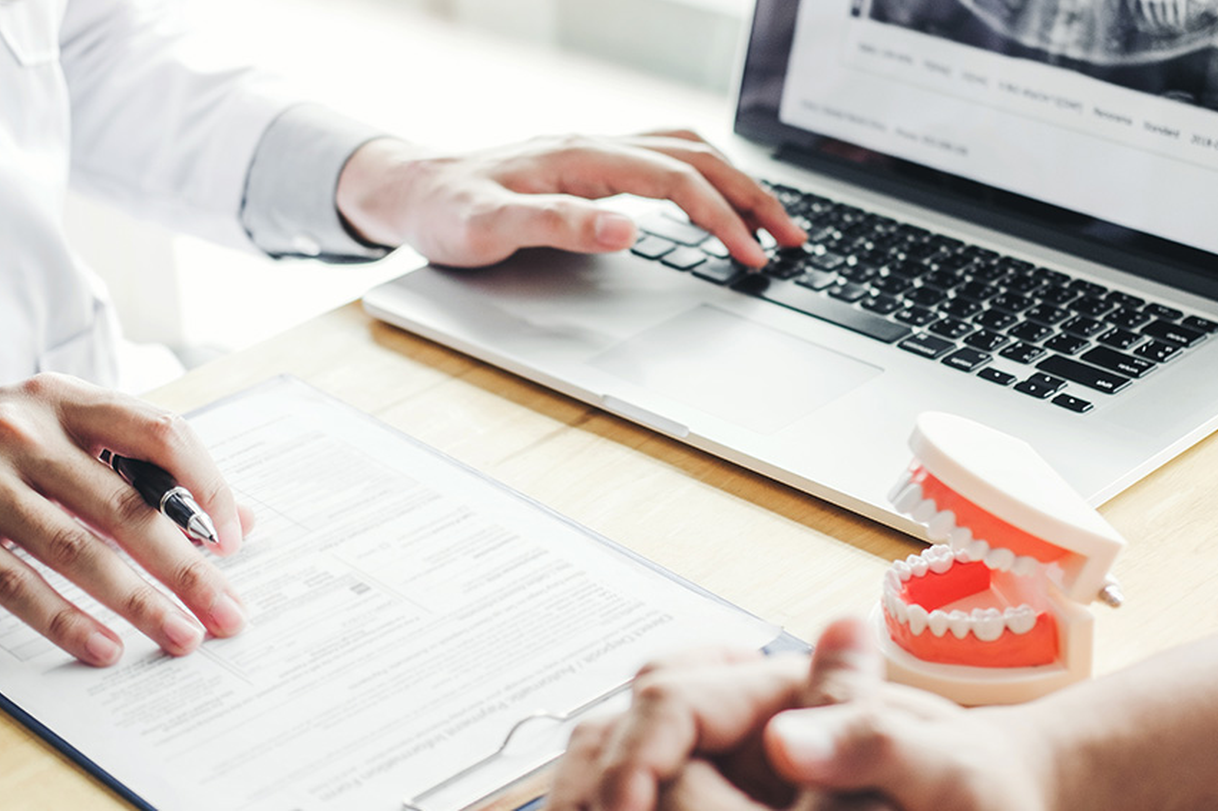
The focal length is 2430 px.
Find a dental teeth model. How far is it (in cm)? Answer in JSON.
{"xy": [992, 570], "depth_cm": 81.4}
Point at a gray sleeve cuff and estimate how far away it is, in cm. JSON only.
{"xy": [304, 186], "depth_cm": 112.5}
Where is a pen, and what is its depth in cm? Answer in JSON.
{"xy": [164, 495], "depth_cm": 83.2}
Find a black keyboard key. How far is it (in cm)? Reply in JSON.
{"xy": [821, 308], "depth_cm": 99.5}
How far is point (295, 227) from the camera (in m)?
1.139
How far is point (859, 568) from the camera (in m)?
0.853
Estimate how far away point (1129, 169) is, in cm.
102.4
